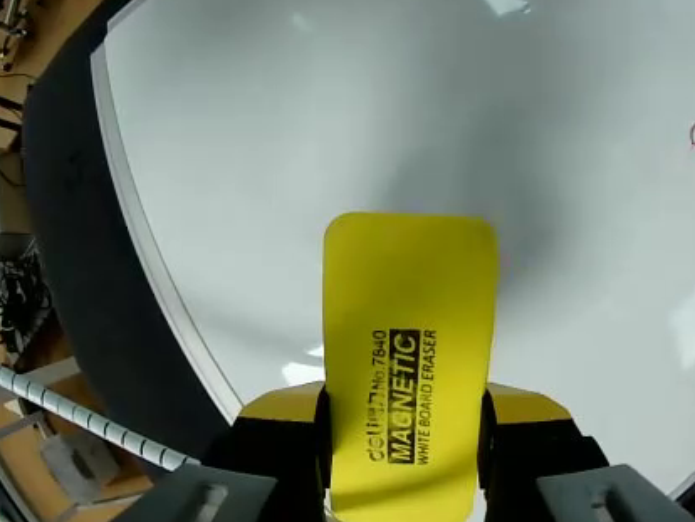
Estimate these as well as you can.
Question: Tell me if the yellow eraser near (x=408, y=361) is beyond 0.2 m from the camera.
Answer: No

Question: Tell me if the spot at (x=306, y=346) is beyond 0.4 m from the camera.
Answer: No

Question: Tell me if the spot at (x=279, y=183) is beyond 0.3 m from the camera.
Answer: No

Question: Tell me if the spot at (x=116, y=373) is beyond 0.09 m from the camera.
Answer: Yes

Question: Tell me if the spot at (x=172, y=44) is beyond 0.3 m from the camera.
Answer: No

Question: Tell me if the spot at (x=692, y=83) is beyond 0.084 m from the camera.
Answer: Yes

